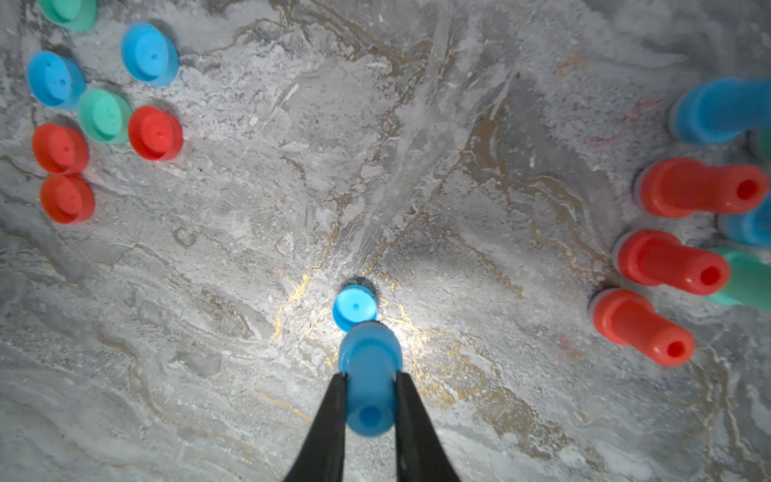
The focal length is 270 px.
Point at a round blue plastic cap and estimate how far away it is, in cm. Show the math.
Position in the image: (354, 308)
Endpoints: (332, 315), (375, 297)
Span in pixels = sqrt((375 - 332)**2 + (315 - 297)**2) = 47 px
Physical span ~ 2.7 cm
Depth = focal length * physical span / span in pixels = 270 * 2.7 / 47 = 15.5 cm
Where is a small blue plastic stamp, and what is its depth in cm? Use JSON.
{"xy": [368, 354], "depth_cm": 9.4}
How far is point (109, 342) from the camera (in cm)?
17.8
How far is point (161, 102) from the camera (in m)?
0.150
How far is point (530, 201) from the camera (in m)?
0.143
